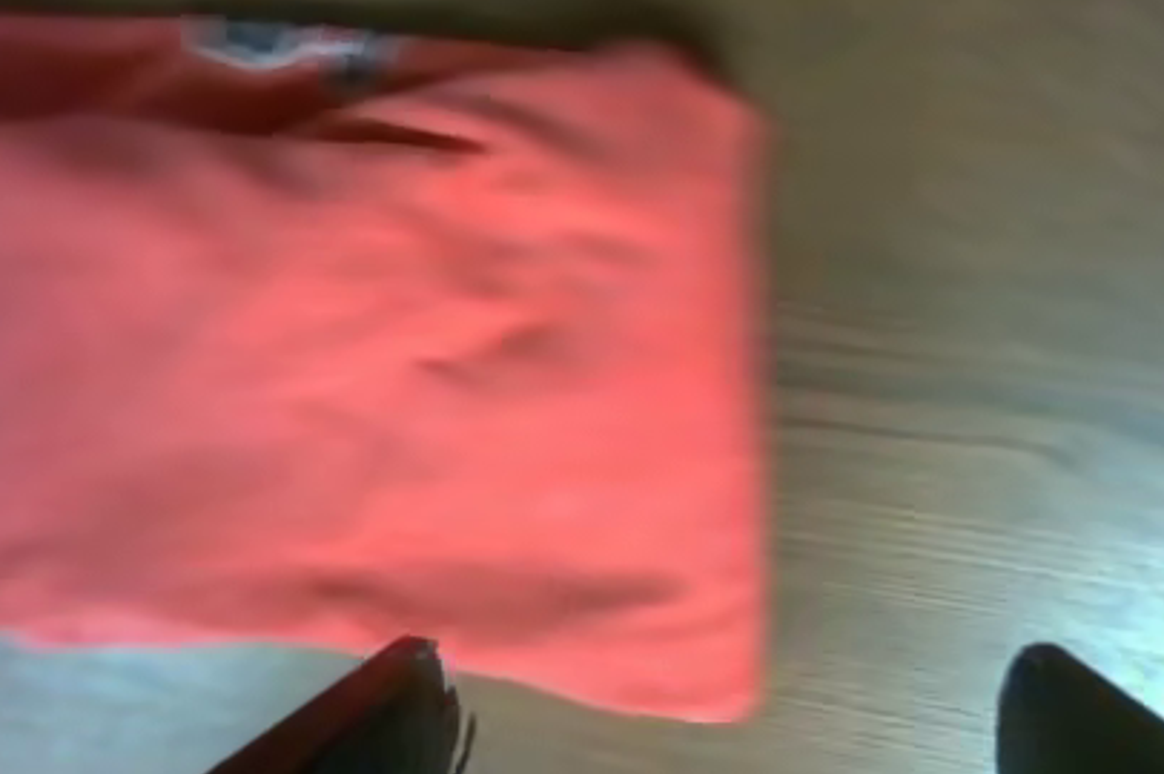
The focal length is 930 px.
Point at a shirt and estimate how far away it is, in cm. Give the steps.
Position in the image: (273, 408)
Edges: (270, 639), (308, 32)
Span in the image = √((308 - 270)² + (639 - 32)²) = 608 px
True span ≈ 15.7 cm
Distance from the camera = focal length × true span / span in the image = 930 × 15.7 / 608 = 24.0 cm
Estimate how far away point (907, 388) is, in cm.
21.2
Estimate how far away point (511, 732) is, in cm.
25.9
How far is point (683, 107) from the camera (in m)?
0.195
